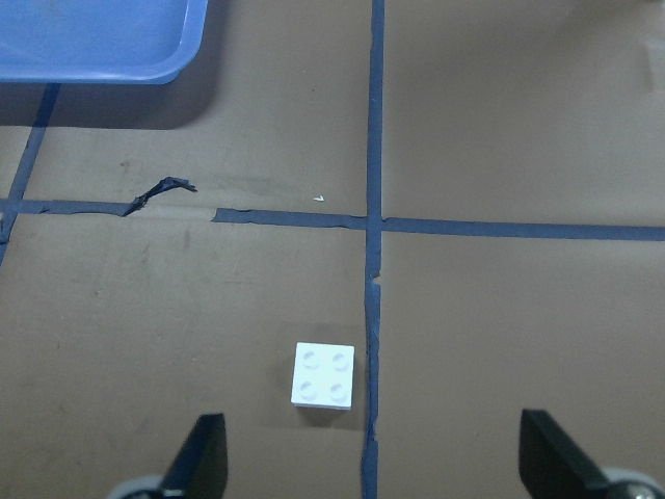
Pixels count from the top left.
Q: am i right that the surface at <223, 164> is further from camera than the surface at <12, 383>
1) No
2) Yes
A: 2) Yes
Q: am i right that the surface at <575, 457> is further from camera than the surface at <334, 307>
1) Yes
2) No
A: 2) No
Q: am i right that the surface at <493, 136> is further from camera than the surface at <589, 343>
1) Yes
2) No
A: 1) Yes
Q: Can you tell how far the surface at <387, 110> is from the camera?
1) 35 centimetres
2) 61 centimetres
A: 1) 35 centimetres
